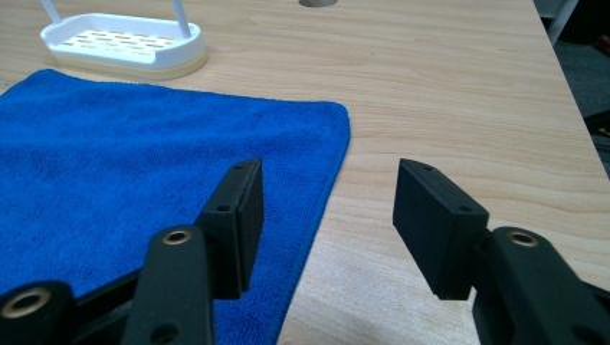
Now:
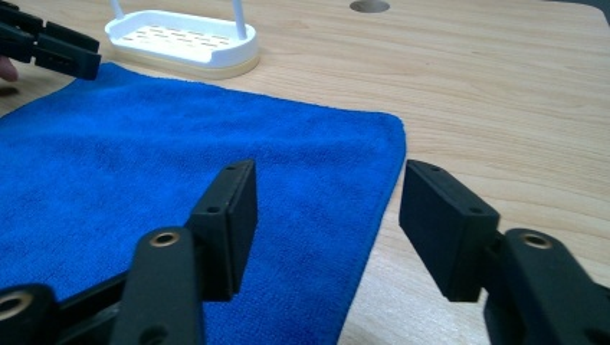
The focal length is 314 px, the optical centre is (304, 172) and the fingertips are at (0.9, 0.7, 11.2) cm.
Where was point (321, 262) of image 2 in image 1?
[266, 249]
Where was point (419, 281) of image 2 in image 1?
[362, 258]
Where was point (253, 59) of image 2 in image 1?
[201, 58]
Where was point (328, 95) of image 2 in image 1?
[276, 89]
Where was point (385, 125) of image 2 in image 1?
[330, 113]
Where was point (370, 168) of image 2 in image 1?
[315, 156]
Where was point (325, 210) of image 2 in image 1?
[270, 199]
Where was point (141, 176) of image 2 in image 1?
[83, 181]
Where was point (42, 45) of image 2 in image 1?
out of view
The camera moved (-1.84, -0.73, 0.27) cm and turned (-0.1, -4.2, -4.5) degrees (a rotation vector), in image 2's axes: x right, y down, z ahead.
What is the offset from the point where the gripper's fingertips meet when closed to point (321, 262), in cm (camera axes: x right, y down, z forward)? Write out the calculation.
Match in image 1: (266, 249)
Lens distortion: small
Without the rotation = (266, 249) rotated by (0.1, 4.2, 4.5) degrees = (283, 246)
Shift in x = 283 - 321 = -38 px
Pixels from centre = 283 - 304 = -21 px
Depth = (focal length * move right - pixels from centre * move ahead) / shift = (314 * (-1.84) - (-21) * 0.27) / (-38) = (-577.76 - (-5.67)) / (-38) = -572.09 / (-38) = 15.1 cm
Right of the camera = (x - centre x) * depth / focal length = (321 - 304) * 15.1 / 314 = 0.8 cm
Down from the camera = (y - centre y) * depth / focal length = (262 - 172) * 15.1 / 314 = 4.3 cm
Offset = (right, down, depth) - fingertips = (0.8, 4.3, 15.1) - (0.9, 0.7, 11.2) = (-0.1, 3.6, 3.9) cm
If I closed now, would that point be between the fingertips? no
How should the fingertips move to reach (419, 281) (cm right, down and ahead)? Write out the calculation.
Match in image 1: (362, 258)
Lens distortion: small
Without the rotation = (362, 258) rotated by (0.1, 4.2, 4.5) degrees = (379, 264)
Shift in x = 379 - 419 = -40 px
Pixels from centre = 379 - 304 = 75 px
Depth = (focal length * move right - pixels from centre * move ahead) / shift = (314 * (-1.84) - 75 * 0.27) / (-40) = (-577.76 - 20.25) / (-40) = -598.01 / (-40) = 15.0 cm
Right of the camera = (x - centre x) * depth / focal length = (419 - 304) * 15.0 / 314 = 5.5 cm
Down from the camera = (y - centre y) * depth / focal length = (281 - 172) * 15.0 / 314 = 5.2 cm
Offset = (right, down, depth) - fingertips = (5.5, 5.2, 15.0) - (0.9, 0.7, 11.2) = (4.6, 4.5, 3.8) cm
If I closed now, would that point be between the fingertips? no
